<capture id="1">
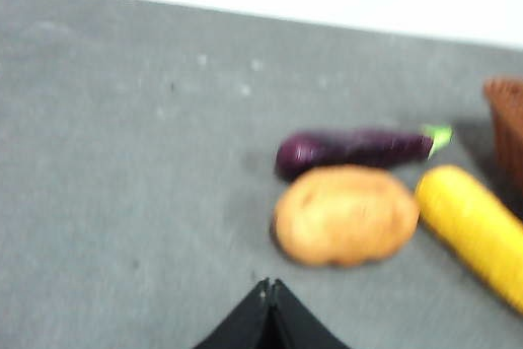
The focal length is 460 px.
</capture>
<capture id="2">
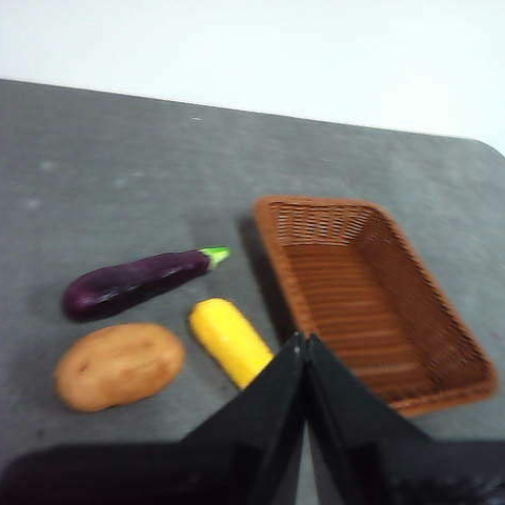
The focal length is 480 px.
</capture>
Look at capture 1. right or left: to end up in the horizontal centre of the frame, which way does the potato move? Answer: left
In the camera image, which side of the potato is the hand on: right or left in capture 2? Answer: right
